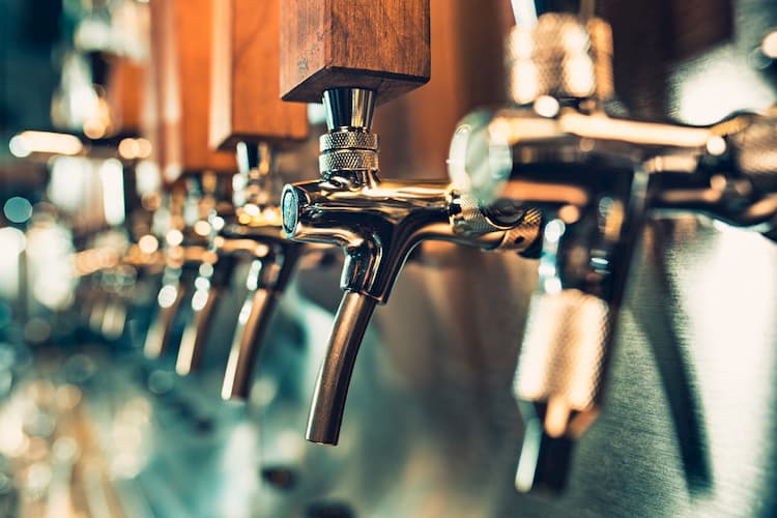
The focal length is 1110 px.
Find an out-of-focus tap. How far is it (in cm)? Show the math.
Location: (574, 213)
Edges: (557, 487), (570, 15)
Span in the image = √((570 - 557)² + (487 - 15)²) = 472 px
Actual span ≈ 14.1 cm
Distance from the camera = focal length · actual span / span in the image = 1110 · 14.1 / 472 = 33.2 cm
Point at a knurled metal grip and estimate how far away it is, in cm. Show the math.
Location: (564, 349)
Edges: (553, 399), (575, 289)
Span in the image = √((575 - 553)² + (399 - 289)²) = 112 px
Actual span ≈ 3.3 cm
Distance from the camera = focal length · actual span / span in the image = 1110 · 3.3 / 112 = 32.7 cm
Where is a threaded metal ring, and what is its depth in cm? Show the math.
Location: (348, 141)
Edges: (318, 141), (377, 140)
Span in the image = √((377 - 318)² + (141 - 140)²) = 59 px
Actual span ≈ 2.5 cm
Distance from the camera = focal length · actual span / span in the image = 1110 · 2.5 / 59 = 47.0 cm
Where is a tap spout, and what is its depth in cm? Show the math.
Location: (257, 314)
Edges: (228, 397), (286, 241)
Span in the image = √((286 - 228)² + (397 - 241)²) = 166 px
Actual span ≈ 9.1 cm
Distance from the camera = focal length · actual span / span in the image = 1110 · 9.1 / 166 = 60.8 cm
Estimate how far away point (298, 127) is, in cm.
64.9
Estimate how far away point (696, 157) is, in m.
0.351
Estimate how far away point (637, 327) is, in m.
0.499
